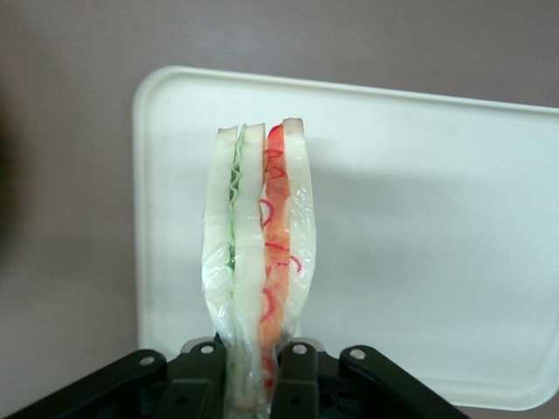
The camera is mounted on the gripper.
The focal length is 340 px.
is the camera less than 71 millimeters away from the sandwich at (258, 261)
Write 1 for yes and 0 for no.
0
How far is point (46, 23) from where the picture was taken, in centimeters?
About 23.6 centimeters.
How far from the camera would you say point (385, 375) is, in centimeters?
Depth: 10.1 centimeters.
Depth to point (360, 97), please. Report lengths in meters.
0.246 meters, roughly.
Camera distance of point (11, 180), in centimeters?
Around 26.7 centimeters.
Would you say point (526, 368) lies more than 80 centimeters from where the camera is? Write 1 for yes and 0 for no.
0
